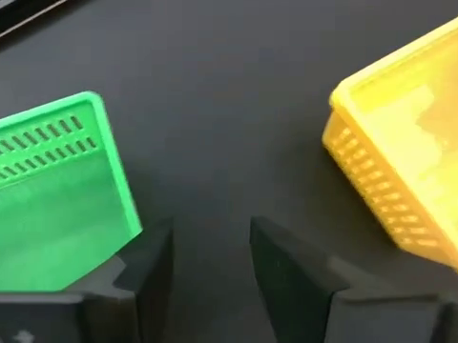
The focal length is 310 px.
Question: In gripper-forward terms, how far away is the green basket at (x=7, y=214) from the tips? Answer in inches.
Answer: About 4.3 in

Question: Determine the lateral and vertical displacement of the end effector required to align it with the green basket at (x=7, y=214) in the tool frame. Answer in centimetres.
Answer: Left: 14.3 cm; down: 5.1 cm

